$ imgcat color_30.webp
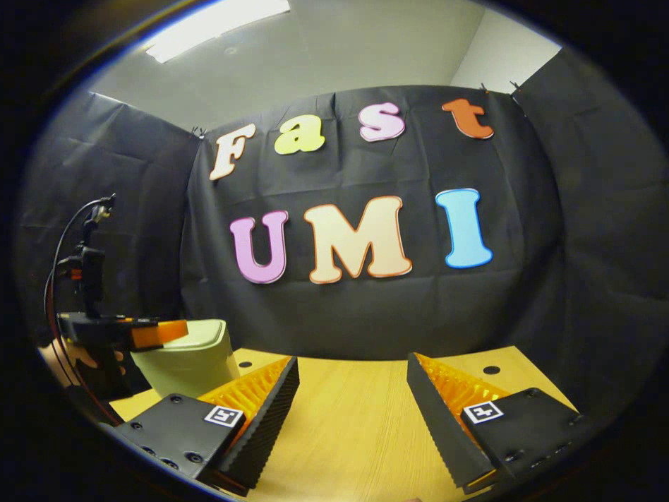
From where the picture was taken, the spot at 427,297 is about 27.0 inches away.
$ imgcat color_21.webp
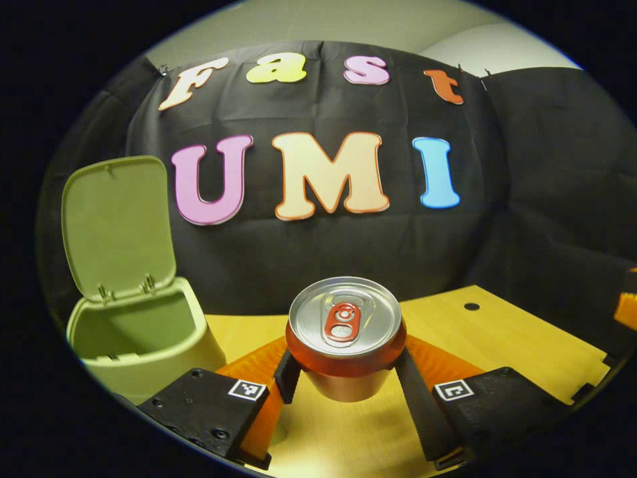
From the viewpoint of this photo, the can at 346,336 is 3.6 inches away.
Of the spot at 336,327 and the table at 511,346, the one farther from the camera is the table at 511,346.
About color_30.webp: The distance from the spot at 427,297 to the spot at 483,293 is 7.6 inches.
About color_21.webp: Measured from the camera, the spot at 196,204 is 20.9 inches away.
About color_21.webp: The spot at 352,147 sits 21.0 inches from the camera.
